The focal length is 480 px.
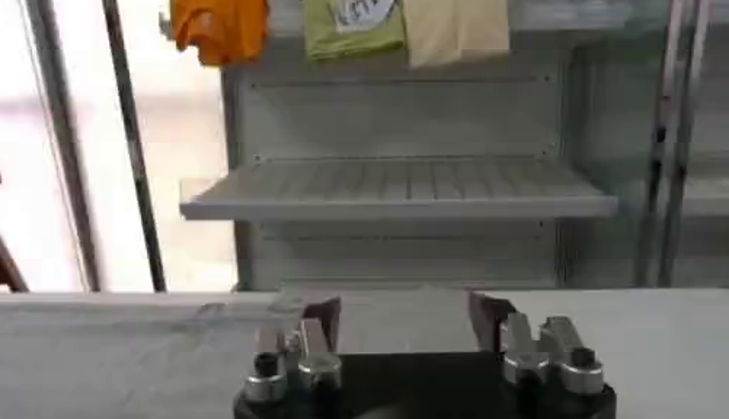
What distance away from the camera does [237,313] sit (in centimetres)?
44.7

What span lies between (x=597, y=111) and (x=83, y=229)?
68.06 inches

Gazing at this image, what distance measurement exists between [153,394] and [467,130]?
1104 millimetres

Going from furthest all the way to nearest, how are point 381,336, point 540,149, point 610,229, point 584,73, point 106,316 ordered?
point 540,149 > point 584,73 > point 610,229 > point 106,316 > point 381,336

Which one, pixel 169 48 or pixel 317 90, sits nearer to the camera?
pixel 317 90

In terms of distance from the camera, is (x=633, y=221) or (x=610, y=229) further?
(x=610, y=229)

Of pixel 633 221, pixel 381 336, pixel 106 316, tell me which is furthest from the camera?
pixel 633 221

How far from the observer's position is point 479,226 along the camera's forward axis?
1.329 metres

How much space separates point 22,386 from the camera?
0.364 m

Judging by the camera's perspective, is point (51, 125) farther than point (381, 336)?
Yes

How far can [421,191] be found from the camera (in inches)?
40.64

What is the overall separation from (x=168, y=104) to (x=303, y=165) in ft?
1.953

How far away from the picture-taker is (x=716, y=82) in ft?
3.896

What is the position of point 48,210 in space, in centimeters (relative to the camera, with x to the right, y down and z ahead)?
(-114.8, 0.3, 182.5)

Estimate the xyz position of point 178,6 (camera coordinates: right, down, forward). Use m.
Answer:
(-0.354, -0.387, 0.941)

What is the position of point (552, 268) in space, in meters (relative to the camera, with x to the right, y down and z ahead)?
(0.533, 0.167, 1.333)

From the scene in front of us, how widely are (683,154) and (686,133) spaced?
3.8 centimetres

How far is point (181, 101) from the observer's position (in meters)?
1.592

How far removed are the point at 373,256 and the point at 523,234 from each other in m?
0.428

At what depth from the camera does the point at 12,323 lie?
456 millimetres

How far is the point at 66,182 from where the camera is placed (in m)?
1.749

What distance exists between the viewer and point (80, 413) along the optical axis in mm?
329

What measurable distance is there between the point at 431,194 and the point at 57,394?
2.540 ft
